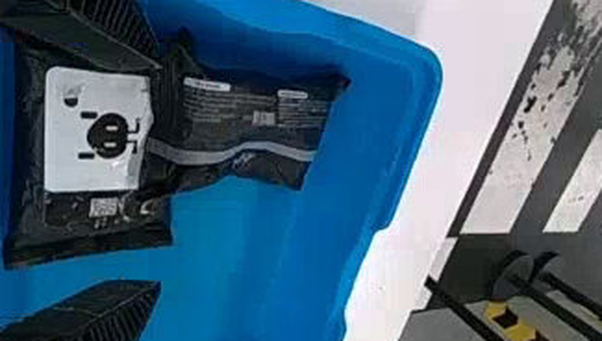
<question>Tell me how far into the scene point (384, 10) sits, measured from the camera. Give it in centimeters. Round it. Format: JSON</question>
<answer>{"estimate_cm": 29}</answer>
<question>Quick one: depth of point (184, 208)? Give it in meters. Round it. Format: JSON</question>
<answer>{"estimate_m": 0.28}</answer>
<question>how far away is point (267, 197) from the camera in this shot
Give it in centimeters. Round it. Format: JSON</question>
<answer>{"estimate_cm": 31}</answer>
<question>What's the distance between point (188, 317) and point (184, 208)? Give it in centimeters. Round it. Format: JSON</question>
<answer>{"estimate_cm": 10}</answer>
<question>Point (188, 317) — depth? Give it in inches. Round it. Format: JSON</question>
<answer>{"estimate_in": 13}</answer>
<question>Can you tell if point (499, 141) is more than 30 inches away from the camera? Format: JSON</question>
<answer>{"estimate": true}</answer>
